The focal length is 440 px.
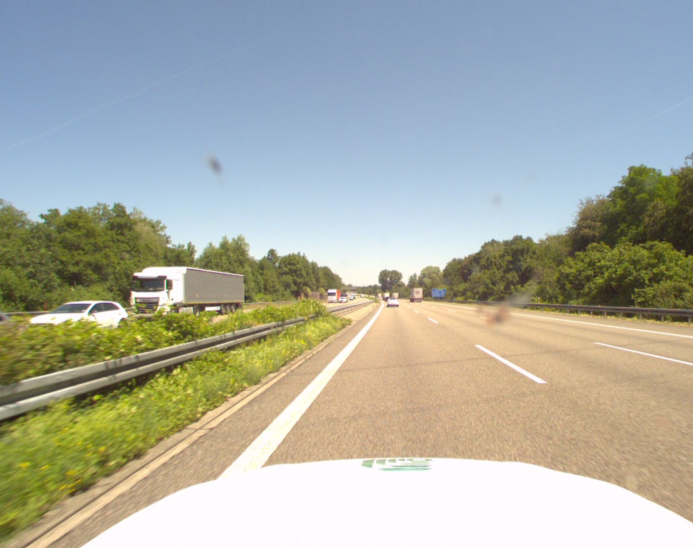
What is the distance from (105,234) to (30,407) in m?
51.1

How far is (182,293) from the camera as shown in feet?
112

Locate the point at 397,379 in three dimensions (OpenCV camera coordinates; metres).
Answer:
(0.98, 1.92, 7.92)

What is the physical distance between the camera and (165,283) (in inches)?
1383

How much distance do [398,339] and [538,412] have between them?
10.1 meters

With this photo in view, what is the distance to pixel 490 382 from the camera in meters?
7.29

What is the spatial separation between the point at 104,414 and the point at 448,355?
7945 mm

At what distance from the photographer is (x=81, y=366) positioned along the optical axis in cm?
542

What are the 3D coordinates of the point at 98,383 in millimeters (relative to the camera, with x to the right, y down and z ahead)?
(-2921, 1296, 5503)

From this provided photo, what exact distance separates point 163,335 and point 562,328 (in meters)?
16.7

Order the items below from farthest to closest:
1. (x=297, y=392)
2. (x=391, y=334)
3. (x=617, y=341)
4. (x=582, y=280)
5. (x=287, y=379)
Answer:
1. (x=582, y=280)
2. (x=391, y=334)
3. (x=617, y=341)
4. (x=287, y=379)
5. (x=297, y=392)

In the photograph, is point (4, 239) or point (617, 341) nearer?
point (617, 341)

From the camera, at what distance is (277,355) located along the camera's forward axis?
9694mm

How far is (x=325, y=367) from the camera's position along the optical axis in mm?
9537

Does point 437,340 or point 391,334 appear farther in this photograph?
point 391,334

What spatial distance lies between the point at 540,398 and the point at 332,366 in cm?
472

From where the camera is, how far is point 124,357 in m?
6.05

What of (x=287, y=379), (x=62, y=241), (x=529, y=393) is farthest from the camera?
(x=62, y=241)

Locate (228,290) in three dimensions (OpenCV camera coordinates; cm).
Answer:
(-1110, 162, 4319)

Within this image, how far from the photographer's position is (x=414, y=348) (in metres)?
12.4

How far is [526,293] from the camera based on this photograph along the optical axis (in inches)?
2072

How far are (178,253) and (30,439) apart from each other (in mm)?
62528
